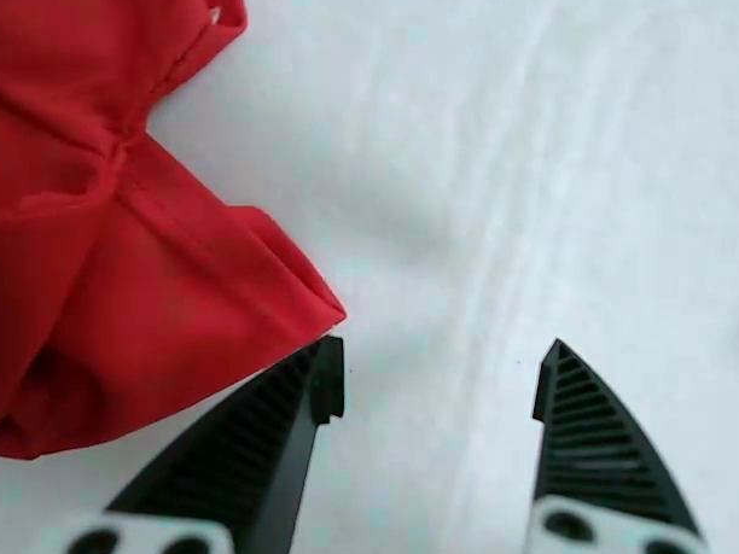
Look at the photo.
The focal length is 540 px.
Camera-to-spot at pixel (245, 307) range, in centimeters? Tell me briefly.
Answer:
Maybe 14.6 centimeters.
Guess how far the spot at pixel (731, 4) is from the lens. [centimeters] Tell me briefly.
Answer:
I'd say 12.7 centimeters.
Estimate how far from the lens the spot at pixel (156, 426) is. [centimeters] Tell me briefly.
Answer:
That's 17.5 centimeters.
In three-dimensional space, how far apart are the spot at pixel (86, 23) and the spot at pixel (459, 477), in centimeters? Tell me briefly.
Answer:
Estimated: 15.9 centimeters.
what depth is the spot at pixel (251, 404) at
[centimeters] Tell me briefly.
Answer:
About 10.6 centimeters from the camera.
What's the range from the camera to the spot at pixel (86, 23), in centimeters? Tell me briefly.
Answer:
Maybe 12.2 centimeters.
Estimate the distance between the camera and the spot at pixel (30, 506). [centimeters] Tell me briefly.
Answer:
18.8 centimeters, roughly.
